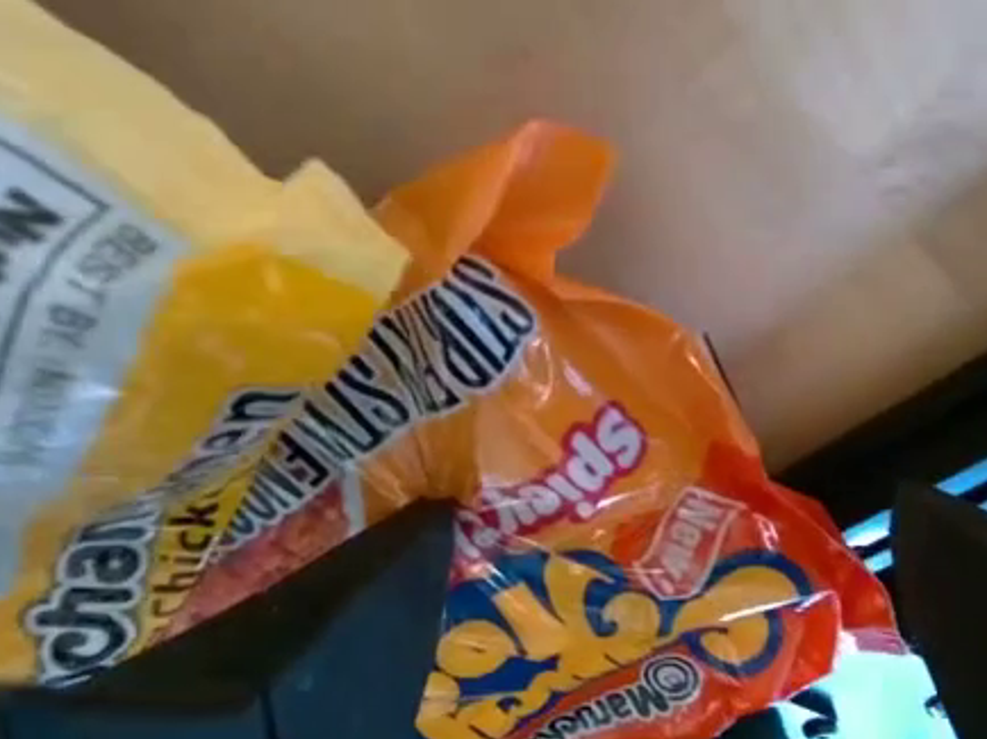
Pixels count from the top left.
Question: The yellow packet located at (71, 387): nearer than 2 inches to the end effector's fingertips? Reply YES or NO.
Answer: NO

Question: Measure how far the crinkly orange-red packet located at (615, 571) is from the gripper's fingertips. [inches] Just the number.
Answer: 0.5

